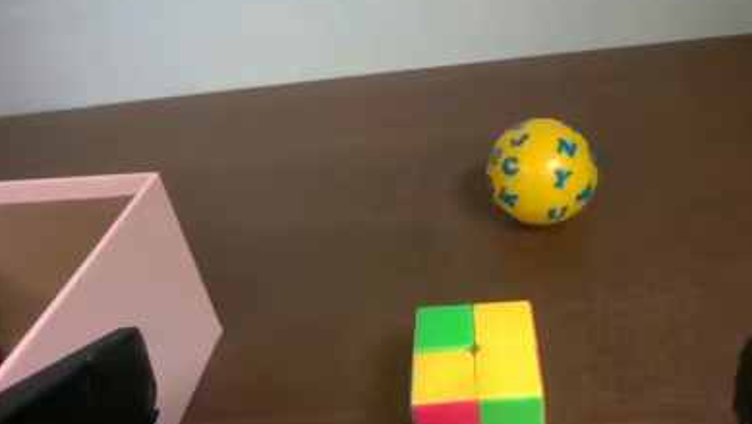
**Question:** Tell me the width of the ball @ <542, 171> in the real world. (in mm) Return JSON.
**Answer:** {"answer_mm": 64}

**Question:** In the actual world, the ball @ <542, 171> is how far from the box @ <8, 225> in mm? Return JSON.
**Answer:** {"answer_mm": 268}

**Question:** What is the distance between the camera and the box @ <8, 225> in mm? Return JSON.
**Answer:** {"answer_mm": 292}

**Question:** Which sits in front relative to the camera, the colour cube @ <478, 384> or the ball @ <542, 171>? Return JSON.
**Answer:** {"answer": "colour cube"}

